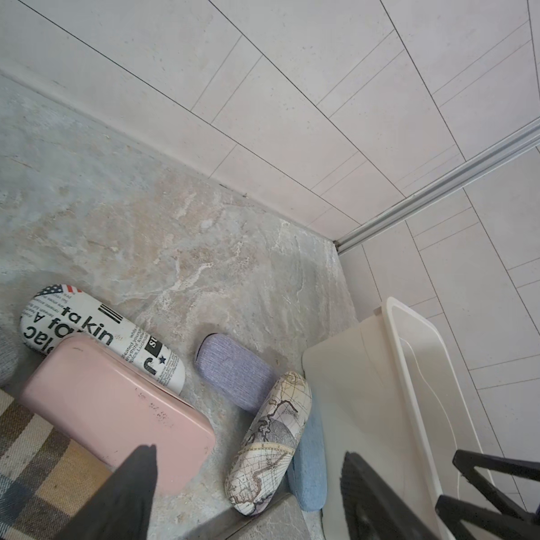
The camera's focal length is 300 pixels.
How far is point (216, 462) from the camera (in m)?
0.337
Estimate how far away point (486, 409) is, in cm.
57.7
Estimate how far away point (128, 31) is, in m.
0.349
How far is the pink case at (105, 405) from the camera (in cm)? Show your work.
Real span ≈ 16.1 cm
Opposite edges: (42, 362), (199, 469)
Span in the image = √((199 - 42)² + (469 - 362)²) = 190 px
Depth = focal length × real span / span in the image = 300 × 16.1 / 190 = 25.4 cm
